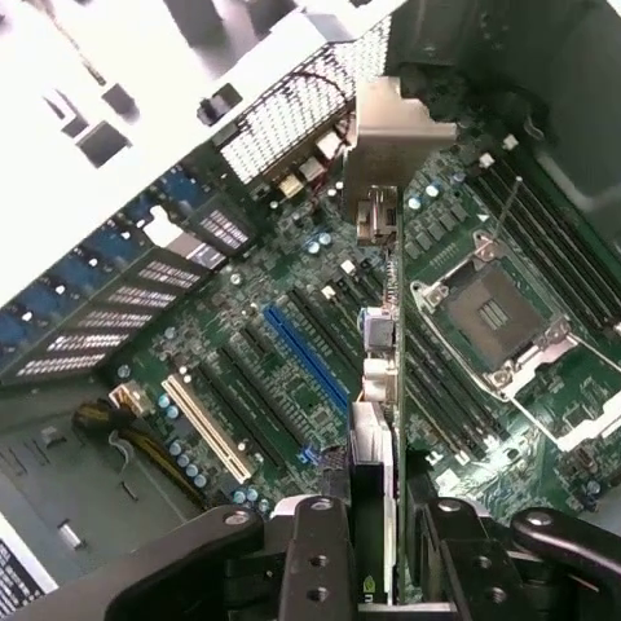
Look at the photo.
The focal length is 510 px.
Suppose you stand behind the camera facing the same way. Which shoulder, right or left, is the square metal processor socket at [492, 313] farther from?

Left

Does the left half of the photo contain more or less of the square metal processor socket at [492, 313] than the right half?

Less

